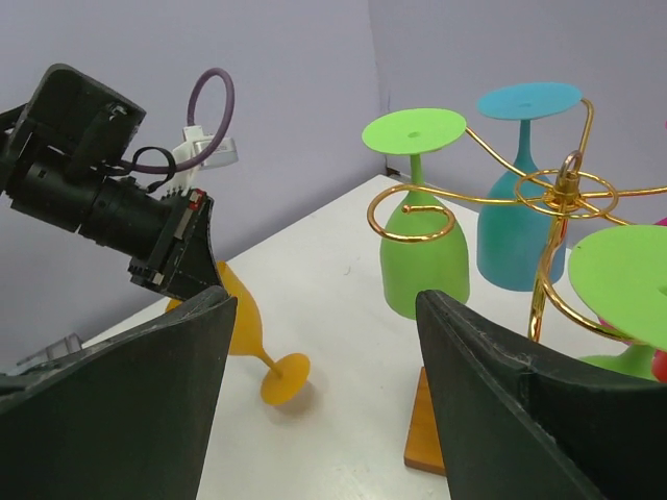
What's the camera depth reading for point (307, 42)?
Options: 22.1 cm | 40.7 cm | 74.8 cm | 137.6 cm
74.8 cm
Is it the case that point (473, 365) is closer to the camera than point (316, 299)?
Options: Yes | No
Yes
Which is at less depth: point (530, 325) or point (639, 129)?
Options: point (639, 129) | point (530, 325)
point (530, 325)
